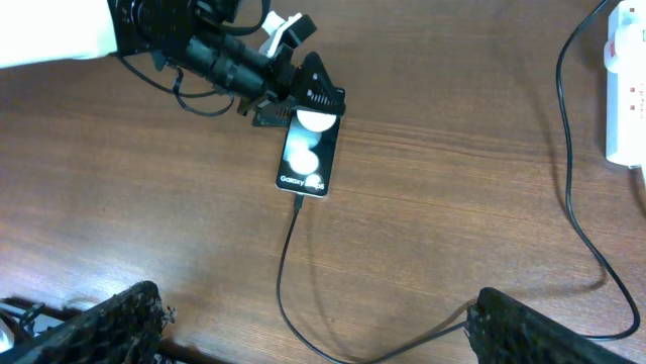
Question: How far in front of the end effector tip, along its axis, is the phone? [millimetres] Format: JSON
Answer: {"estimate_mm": 352}

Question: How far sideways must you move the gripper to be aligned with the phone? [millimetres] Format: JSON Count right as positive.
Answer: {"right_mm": -25}

